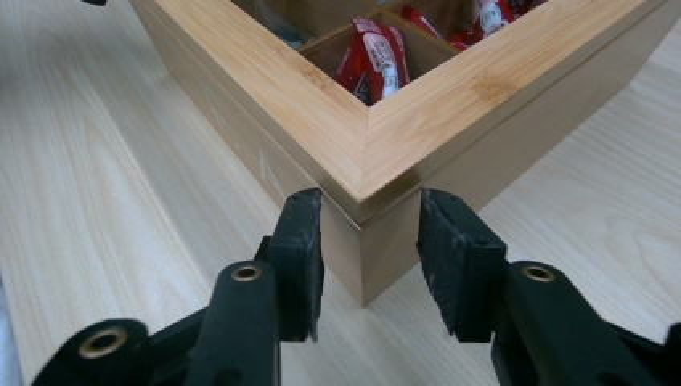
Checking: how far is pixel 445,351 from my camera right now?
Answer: 144 millimetres
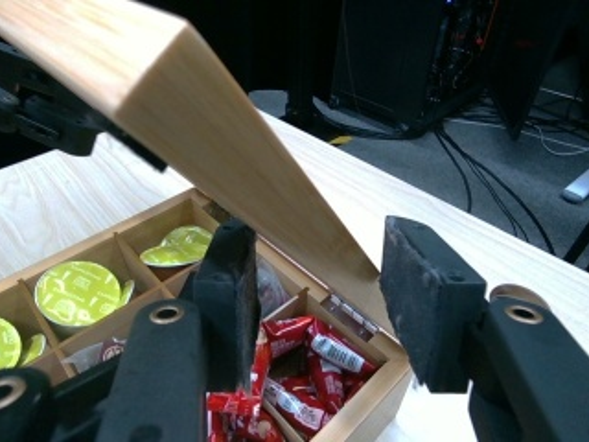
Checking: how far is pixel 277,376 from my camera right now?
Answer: 250 millimetres
